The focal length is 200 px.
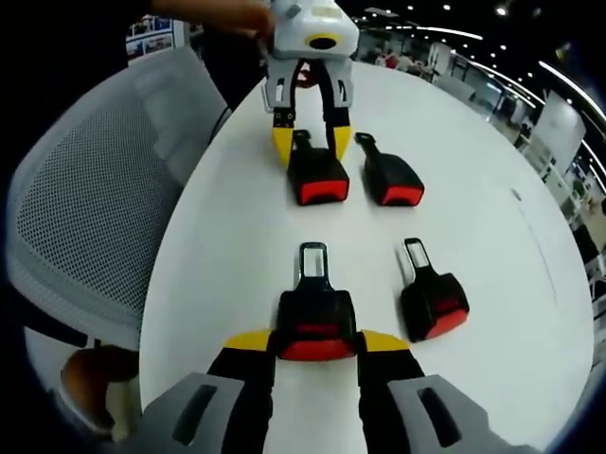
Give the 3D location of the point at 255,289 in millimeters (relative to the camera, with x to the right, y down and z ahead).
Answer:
(-43, 44, 151)

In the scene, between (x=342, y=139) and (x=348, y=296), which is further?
(x=342, y=139)

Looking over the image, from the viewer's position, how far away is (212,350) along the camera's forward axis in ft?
0.394

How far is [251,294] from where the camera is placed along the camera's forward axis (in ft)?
0.486

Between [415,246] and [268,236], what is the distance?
0.449 ft

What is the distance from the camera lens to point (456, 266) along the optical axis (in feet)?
0.555

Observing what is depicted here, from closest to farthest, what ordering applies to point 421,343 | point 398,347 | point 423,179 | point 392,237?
point 398,347 < point 421,343 < point 392,237 < point 423,179

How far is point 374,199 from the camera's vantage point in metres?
0.212

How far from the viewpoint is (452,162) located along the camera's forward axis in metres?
0.286

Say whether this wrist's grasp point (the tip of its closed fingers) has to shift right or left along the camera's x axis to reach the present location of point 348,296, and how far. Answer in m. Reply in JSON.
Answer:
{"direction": "right", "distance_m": 0.022}

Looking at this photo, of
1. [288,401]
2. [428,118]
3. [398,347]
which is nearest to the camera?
[398,347]

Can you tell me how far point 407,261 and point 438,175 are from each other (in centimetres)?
17.9

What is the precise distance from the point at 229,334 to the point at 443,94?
137.5 centimetres

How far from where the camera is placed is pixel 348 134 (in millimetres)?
207

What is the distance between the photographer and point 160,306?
132 mm

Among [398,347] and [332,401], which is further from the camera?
[332,401]

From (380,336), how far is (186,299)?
0.488 ft

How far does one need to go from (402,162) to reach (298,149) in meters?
0.123

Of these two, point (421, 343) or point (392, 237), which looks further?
point (392, 237)

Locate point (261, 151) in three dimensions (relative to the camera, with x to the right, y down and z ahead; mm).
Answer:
(-65, -113, 254)

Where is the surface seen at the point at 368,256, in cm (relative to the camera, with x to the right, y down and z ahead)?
(5.3, 2.0, 17.2)

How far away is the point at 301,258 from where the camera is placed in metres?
0.161

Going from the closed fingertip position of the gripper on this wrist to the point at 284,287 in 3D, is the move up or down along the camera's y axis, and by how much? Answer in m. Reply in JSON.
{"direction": "up", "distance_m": 0.020}

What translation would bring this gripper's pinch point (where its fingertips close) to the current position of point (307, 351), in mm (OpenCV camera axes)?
(-5, 7, -22)

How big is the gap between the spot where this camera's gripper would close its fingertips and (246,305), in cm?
5.5

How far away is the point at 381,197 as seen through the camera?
7.61 inches

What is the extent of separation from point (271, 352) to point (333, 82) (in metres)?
0.246
